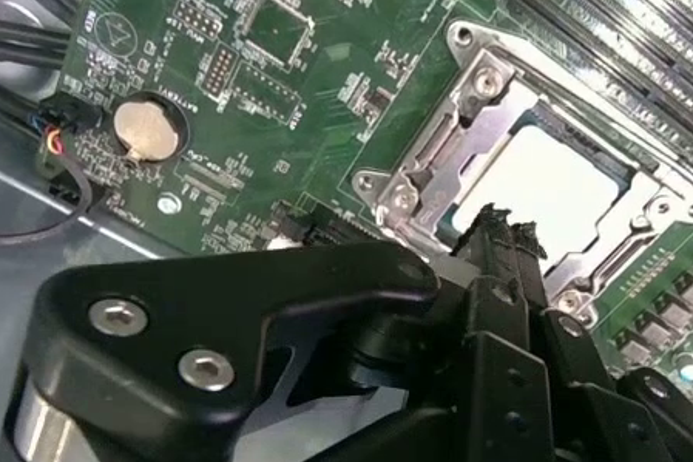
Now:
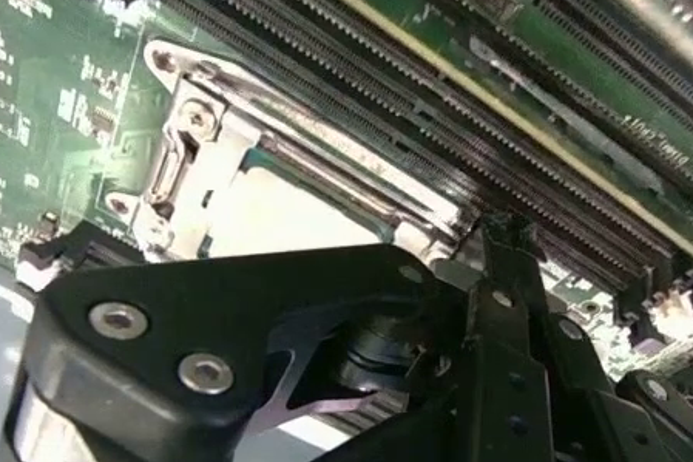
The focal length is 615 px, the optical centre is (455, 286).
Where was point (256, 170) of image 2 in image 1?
[527, 129]
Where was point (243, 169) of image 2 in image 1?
[512, 130]
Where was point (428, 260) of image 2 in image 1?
[654, 205]
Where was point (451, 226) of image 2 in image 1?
[674, 173]
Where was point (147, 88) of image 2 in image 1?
[434, 65]
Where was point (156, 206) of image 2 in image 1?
[414, 175]
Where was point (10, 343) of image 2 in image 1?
hidden
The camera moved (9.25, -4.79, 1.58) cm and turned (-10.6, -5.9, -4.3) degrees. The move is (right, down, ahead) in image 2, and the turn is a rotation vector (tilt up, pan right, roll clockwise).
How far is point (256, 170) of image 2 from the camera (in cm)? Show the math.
In image 1: (527, 129)
Lens distortion: small
Without the rotation = (527, 129) rotated by (10.6, 5.9, 4.3) degrees = (617, 5)
Parallax in x = 617 - 256 = 361 px
Pixels from centre = 617 - 455 = 162 px
Depth = (focal length * move right - pixels from centre * move ahead) / parallax = (615 * 9.25 - 162 * 1.58) / 361 = (5688.75 - 255.96) / 361 = 5432.79 / 361 = 15.0 cm
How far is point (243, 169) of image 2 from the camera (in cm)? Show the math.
In image 1: (512, 130)
Lens distortion: small
Without the rotation = (512, 130) rotated by (10.6, 5.9, 4.3) degrees = (600, 5)
Parallax in x = 600 - 243 = 357 px
Pixels from centre = 600 - 455 = 145 px
Depth = (focal length * move right - pixels from centre * move ahead) / parallax = (615 * 9.25 - 145 * 1.58) / 357 = (5688.75 - 229.1) / 357 = 5459.65 / 357 = 15.3 cm
